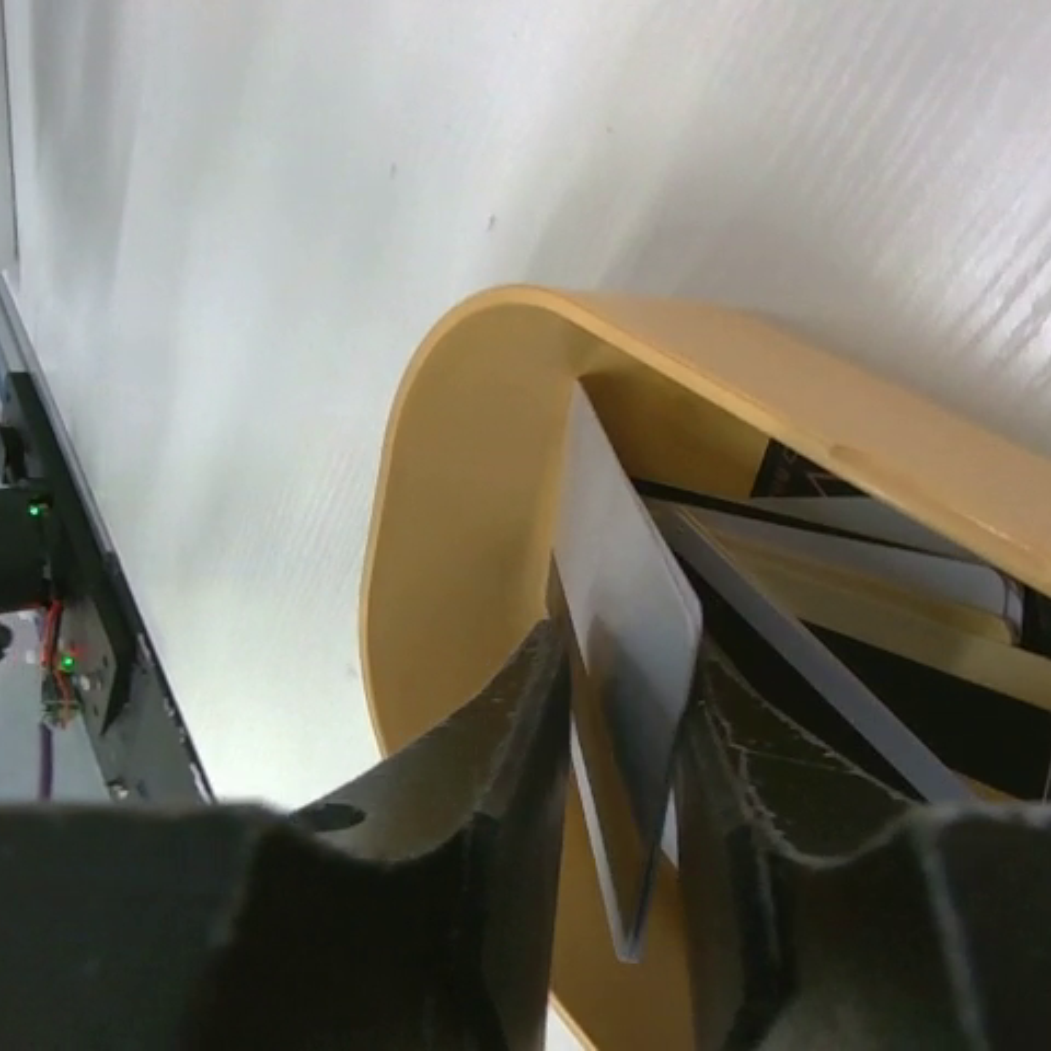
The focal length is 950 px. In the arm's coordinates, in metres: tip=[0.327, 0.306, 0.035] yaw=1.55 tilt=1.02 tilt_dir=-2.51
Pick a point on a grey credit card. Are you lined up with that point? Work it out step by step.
Grey credit card: pixel (620, 585)
Spot straight below the gripper: (724, 608)
Error right in the image ≈ 0.012 m (measured in the arm's xy plane; from this camera angle, the point appears left of the landing spot)
Error up in the image ≈ 0.010 m
Image right, in the arm's axes = (cos(yaw), sin(yaw)) = (cos(1.55), sin(1.55)) = (0.021, 1.000)
Image up, in the arm's axes = (-sin(yaw), cos(yaw)) = (-1.000, 0.021)
Move = error right * image right + error up * image up = 0.012 * (0.021, 1.000) + 0.010 * (-1.000, 0.021) = (-0.010, 0.012) m
Goal = tip + move = (0.327, 0.306) + (-0.010, 0.012) = (0.317, 0.318) m
Distance to move = sqrt((-0.010)^2 + 0.012^2) = 0.016 m
Lined up (within 0.02 m)? 0.016 < 0.02, so yes
